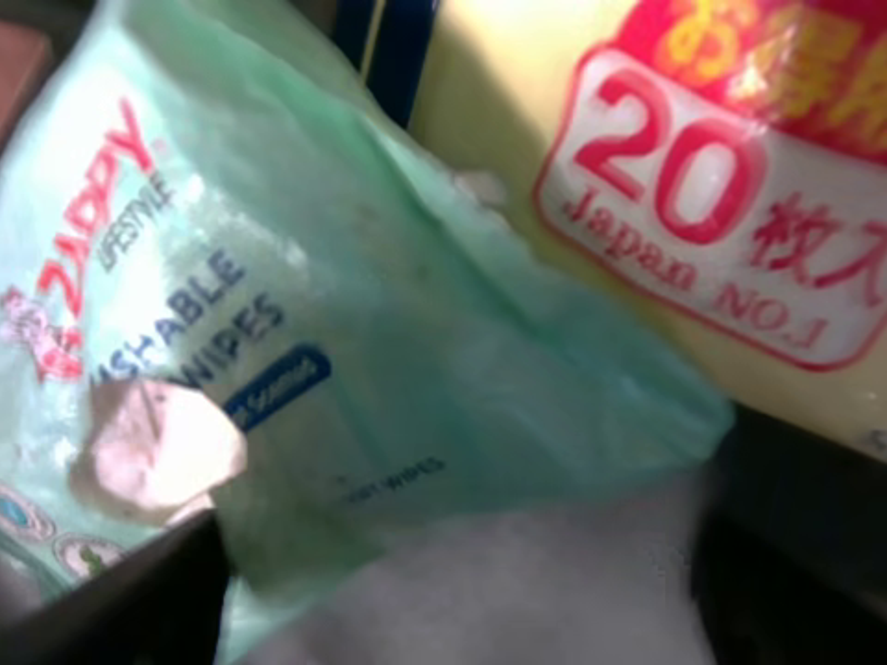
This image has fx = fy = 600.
[INFO] claw tip to the mint-green pack near column 235, row 248 distance: 2 in
